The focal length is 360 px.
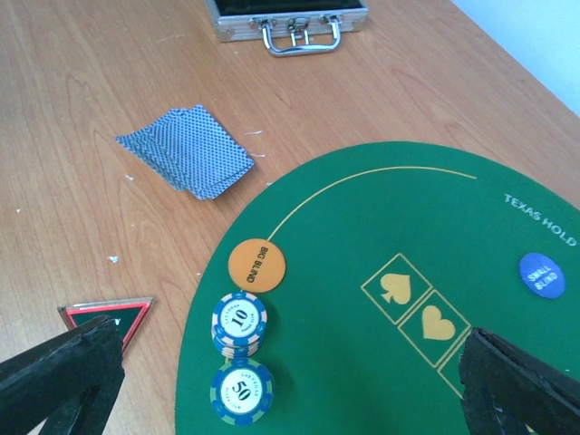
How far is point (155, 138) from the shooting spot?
0.33m

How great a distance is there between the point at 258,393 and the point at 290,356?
5.3 cm

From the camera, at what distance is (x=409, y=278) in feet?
1.07

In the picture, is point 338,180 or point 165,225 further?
point 338,180

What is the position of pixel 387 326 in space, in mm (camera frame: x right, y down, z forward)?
(83, 94, 301)

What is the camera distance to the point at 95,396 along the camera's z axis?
85 millimetres

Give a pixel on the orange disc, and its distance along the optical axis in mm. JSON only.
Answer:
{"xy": [257, 265], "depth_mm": 306}

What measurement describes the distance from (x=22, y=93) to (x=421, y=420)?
1.568 ft

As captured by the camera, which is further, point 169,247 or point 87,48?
point 87,48

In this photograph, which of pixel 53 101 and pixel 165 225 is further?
pixel 53 101

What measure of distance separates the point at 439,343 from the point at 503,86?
38.8cm

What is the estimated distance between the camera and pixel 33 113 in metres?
0.35

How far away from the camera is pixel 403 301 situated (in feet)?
1.03

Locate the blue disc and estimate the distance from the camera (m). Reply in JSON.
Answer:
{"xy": [542, 275], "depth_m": 0.345}

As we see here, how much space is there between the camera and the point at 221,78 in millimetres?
414

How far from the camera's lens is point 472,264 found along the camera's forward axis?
0.34 meters

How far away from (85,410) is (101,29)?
0.47 metres

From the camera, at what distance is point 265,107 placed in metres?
0.40

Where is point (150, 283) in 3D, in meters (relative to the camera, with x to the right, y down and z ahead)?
(-0.114, 0.055, 0.290)
